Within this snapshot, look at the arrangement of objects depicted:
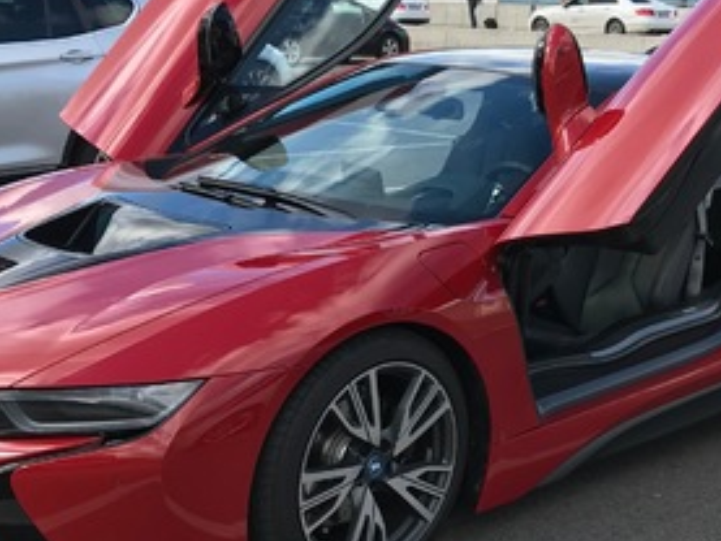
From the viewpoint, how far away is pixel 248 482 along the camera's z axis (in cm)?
331

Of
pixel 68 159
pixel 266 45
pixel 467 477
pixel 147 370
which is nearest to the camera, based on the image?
pixel 147 370

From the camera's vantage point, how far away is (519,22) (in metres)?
41.4

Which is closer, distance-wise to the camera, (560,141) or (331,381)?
(331,381)

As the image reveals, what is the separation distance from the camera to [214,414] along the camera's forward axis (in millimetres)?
3217

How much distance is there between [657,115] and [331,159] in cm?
108

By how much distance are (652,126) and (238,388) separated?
1414 mm

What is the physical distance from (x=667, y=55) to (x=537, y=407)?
1066mm

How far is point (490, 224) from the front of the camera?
389 centimetres

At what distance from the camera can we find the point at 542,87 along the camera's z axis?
161 inches

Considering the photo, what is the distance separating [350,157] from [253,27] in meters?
1.52

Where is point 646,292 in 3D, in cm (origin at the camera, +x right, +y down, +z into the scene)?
(93, 7, 452)

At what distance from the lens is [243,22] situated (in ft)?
18.9

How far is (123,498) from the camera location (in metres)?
3.17

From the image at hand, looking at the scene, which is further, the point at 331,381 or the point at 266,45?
the point at 266,45

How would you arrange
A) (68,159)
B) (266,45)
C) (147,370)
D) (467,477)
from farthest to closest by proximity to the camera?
(68,159), (266,45), (467,477), (147,370)

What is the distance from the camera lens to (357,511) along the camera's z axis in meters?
3.56

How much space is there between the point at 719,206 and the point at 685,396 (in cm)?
80

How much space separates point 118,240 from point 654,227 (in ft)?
4.79

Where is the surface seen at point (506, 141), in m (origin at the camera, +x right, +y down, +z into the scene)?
(0.44, -0.39, 4.24)

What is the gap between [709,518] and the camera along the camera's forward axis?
4185 millimetres

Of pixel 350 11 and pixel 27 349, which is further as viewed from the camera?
pixel 350 11

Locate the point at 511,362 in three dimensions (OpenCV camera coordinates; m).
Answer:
(0.41, 0.25, 3.81)
